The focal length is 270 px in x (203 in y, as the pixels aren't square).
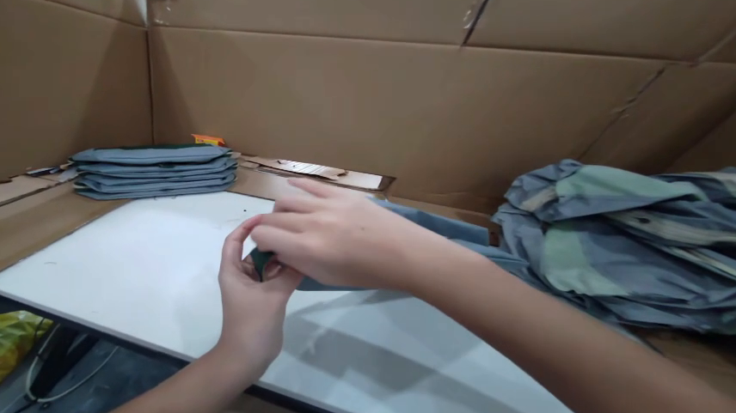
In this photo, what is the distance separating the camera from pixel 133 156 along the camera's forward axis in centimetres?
39.4

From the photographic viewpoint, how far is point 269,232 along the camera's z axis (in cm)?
16.9

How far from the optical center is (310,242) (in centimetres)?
16.4

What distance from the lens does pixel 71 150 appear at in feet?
1.246

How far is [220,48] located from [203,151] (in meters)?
0.349

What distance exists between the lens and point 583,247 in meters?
0.602

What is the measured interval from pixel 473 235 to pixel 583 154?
0.472m

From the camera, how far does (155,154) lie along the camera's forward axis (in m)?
0.424

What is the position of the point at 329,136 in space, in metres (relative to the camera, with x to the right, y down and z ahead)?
(-0.093, -0.240, 0.700)

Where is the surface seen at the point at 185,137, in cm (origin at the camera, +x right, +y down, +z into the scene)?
(-53.1, -27.7, 67.1)

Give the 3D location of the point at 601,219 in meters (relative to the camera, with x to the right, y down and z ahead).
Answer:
(0.351, 0.021, 0.629)

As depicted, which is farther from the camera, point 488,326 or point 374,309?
point 374,309

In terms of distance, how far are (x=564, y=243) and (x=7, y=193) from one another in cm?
100.6

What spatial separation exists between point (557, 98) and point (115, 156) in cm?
85.9

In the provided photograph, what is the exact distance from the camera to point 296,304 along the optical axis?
36.1cm

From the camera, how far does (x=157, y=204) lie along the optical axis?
1.441 feet

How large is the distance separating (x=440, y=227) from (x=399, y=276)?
20.0 centimetres

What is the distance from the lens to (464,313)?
0.196m

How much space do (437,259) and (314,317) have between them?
236 mm
